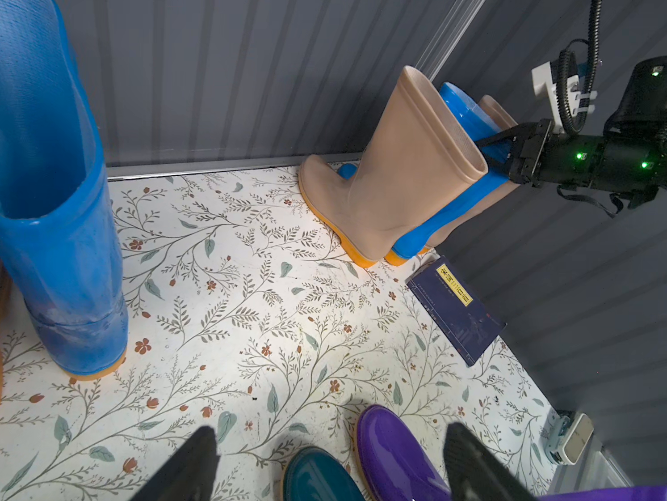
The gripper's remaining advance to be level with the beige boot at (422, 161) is 36.1 centimetres.
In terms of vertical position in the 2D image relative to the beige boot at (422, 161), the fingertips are further down.
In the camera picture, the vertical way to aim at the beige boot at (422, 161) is up.
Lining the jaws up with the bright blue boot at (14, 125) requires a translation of 21.2 centimetres left and 7.7 centimetres up.
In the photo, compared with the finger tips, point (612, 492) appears lower.
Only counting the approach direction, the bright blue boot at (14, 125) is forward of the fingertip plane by 15.9 centimetres.
